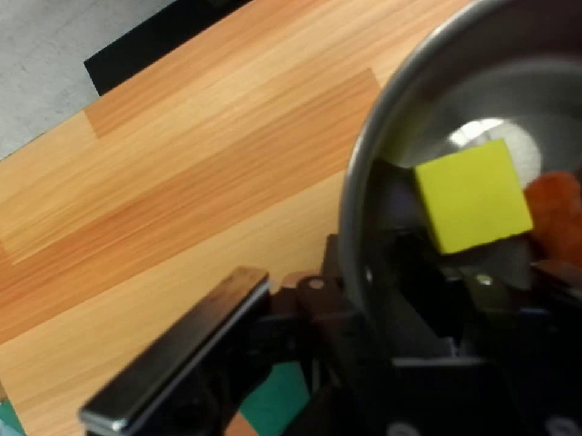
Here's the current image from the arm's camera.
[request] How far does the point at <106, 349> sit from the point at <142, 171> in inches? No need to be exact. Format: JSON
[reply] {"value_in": 3}
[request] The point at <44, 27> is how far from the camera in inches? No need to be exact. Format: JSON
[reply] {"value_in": 33}
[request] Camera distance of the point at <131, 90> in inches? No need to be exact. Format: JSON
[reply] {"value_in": 8}
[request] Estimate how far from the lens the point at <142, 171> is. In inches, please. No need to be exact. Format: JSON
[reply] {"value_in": 8}
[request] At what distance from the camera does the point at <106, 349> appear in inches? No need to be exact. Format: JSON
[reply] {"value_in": 9}
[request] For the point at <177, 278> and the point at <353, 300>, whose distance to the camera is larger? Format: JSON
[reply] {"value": "point at <177, 278>"}
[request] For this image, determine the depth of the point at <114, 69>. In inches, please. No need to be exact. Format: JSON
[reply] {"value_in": 31}
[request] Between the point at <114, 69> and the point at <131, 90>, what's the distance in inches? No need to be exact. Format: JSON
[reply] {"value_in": 26}
